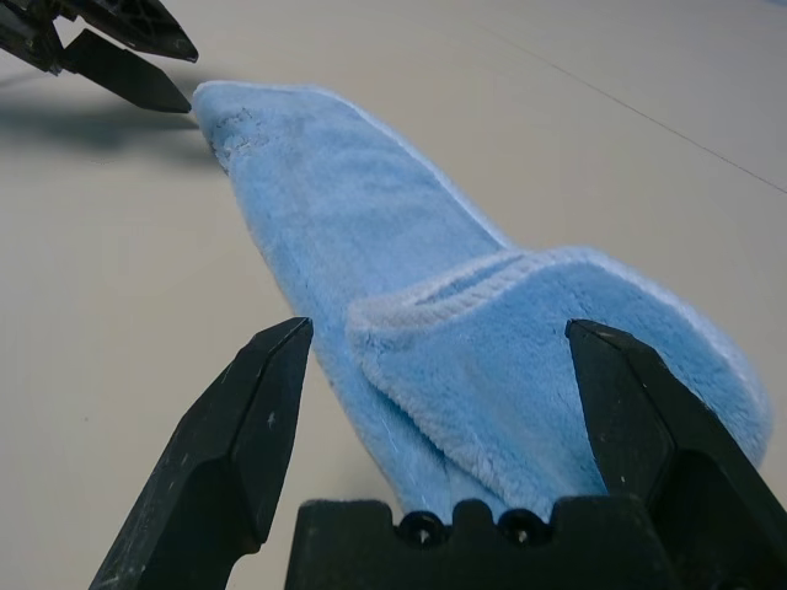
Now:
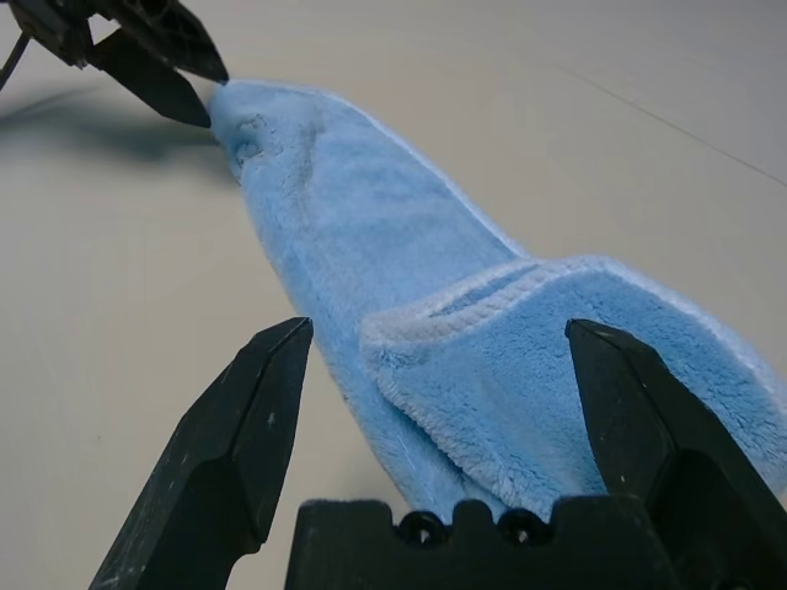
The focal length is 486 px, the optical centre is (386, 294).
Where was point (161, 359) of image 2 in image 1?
[148, 343]
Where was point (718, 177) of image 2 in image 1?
[703, 175]
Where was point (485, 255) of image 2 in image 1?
[472, 246]
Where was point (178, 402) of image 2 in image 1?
[165, 386]
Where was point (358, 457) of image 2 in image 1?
[344, 441]
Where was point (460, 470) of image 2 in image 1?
[442, 453]
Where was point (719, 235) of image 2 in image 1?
[702, 231]
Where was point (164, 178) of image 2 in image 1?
[153, 166]
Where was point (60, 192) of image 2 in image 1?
[47, 177]
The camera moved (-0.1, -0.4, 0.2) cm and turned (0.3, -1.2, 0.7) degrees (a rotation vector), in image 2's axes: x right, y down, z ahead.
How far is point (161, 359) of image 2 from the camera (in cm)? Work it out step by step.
Match in image 1: (148, 343)
Lens distortion: small
Corrected for the turn = (148, 343) rotated by (-0.3, 1.2, -0.7) degrees = (161, 348)
Shift in y = 348 - 359 = -11 px
Pixels from centre = 348 - 294 = 54 px
Depth = (focal length × move down - pixels from centre × move ahead) / shift = (486 × (-0.4) - 54 × 0.2) / (-11) = (-194.4 - 10.8) / (-11) = -205.2 / (-11) = 18.7 cm
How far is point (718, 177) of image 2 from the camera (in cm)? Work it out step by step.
Match in image 1: (703, 175)
Lens distortion: small
Corrected for the turn = (703, 175) rotated by (-0.3, 1.2, -0.7) degrees = (716, 172)
Shift in y = 172 - 177 = -5 px, too small to triangulate
Estimated depth ≈ 34.9 cm
